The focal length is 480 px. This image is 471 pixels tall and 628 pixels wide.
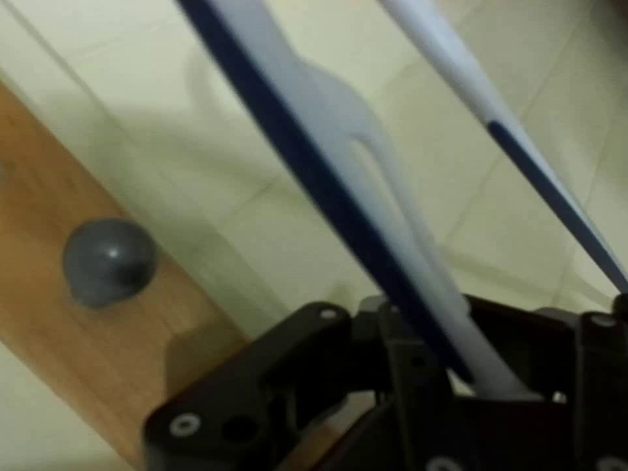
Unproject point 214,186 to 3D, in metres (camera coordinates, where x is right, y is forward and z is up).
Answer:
(-0.042, 0.207, 0.021)

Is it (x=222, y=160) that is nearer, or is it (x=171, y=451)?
(x=171, y=451)

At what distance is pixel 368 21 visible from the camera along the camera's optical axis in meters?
0.319

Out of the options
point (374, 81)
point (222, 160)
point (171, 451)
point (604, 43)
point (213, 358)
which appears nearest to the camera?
point (171, 451)

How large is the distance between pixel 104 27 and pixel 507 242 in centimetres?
25.5

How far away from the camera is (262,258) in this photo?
0.206 m

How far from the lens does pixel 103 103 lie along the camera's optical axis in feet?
0.631

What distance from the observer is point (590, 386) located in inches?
3.33

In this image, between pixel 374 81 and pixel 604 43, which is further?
pixel 604 43

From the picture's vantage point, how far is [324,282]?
0.218 metres

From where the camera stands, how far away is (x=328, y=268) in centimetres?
22.3

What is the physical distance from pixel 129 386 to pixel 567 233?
329 millimetres

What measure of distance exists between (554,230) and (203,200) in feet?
0.863

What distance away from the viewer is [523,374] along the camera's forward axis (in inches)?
4.98

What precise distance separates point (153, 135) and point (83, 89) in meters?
0.036

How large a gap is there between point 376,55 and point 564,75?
0.824 ft

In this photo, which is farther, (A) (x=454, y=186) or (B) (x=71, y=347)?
(A) (x=454, y=186)

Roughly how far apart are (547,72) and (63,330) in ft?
1.501

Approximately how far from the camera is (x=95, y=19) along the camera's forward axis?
0.206 metres

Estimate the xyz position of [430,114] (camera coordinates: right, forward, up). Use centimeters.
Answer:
(7.7, 31.6, 8.0)

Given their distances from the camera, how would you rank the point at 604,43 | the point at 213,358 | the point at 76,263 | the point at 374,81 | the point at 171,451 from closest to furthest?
the point at 171,451 < the point at 76,263 < the point at 213,358 < the point at 374,81 < the point at 604,43

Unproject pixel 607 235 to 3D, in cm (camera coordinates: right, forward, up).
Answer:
(23.7, 38.4, 0.0)

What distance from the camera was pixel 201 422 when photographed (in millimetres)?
88
